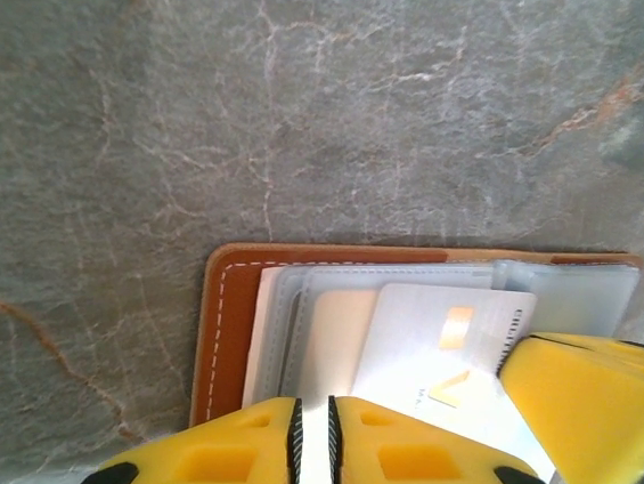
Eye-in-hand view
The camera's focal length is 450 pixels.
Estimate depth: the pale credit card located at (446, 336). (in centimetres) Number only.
11.5
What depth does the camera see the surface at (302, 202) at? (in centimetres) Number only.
8.8
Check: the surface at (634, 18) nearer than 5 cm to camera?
nope
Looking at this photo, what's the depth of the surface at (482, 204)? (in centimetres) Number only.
11.5
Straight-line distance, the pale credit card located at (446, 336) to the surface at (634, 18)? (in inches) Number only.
3.8
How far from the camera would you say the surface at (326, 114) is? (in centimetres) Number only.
8.4
